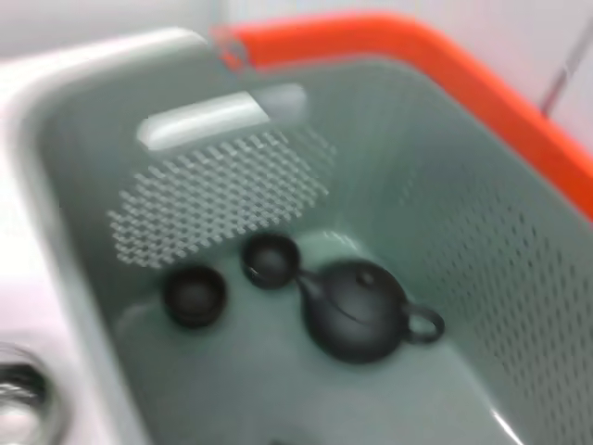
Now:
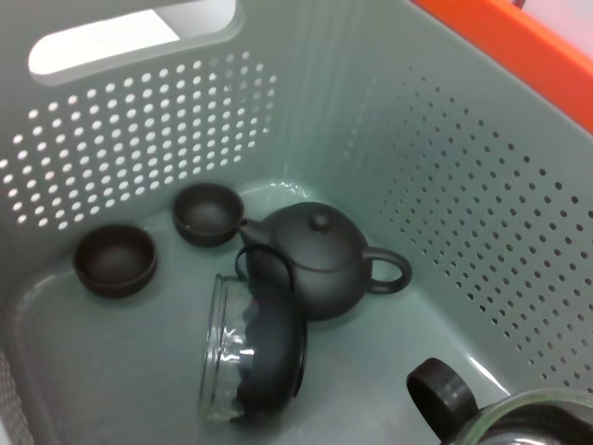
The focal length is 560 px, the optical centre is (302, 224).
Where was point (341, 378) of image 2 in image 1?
[375, 417]
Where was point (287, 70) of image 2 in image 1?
[348, 147]
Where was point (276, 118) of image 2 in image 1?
[334, 183]
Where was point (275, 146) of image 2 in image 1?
[332, 206]
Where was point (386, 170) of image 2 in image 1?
[428, 236]
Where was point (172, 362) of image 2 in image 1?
[232, 387]
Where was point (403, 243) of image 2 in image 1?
[439, 301]
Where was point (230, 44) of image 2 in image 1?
[301, 127]
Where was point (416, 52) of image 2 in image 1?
[458, 144]
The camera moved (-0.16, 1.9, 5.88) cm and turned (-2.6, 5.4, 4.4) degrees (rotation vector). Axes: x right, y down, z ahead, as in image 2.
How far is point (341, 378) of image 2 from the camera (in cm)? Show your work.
Same point in image 1: (375, 417)
Lens distortion: small
Corrected for the turn = (375, 417) rotated by (2.6, -5.4, -4.4) degrees = (334, 383)
Parallax in x = 334 - 341 = -7 px, too small to triangulate
Depth ≈ 33.5 cm
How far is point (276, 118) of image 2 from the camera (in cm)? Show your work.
Same point in image 1: (334, 183)
Lens distortion: small
Corrected for the turn = (334, 183) rotated by (2.6, -5.4, -4.4) degrees = (277, 157)
Parallax in y = 157 - 118 = 39 px
Pixels from centre = 157 - 224 = -67 px
Depth = (focal length * move down - pixels from centre * move ahead) / parallax = (560 * 1.9 - (-67) * 5.88) / 39 = (1064 - (-393.96)) / 39 = 1457.96 / 39 = 37.4 cm
